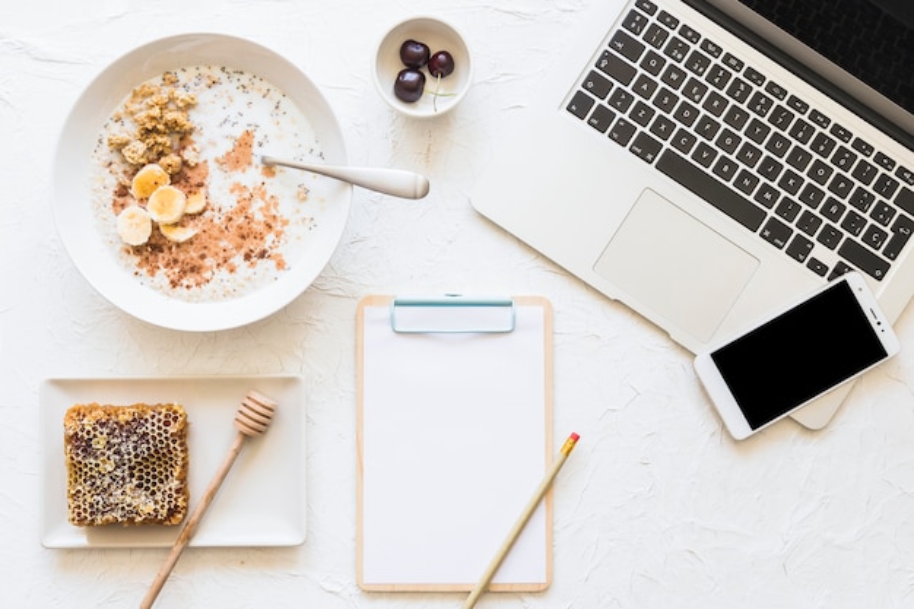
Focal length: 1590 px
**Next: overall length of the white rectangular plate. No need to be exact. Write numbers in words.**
Twenty centimetres

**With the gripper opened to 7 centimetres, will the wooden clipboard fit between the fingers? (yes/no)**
No

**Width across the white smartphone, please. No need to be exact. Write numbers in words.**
Seven centimetres

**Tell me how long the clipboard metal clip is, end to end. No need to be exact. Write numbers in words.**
Ten centimetres

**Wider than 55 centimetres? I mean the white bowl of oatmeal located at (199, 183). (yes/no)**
No

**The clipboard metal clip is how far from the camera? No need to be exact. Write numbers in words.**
One hundred twenty-five centimetres

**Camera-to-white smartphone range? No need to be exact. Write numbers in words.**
One hundred twenty-four centimetres

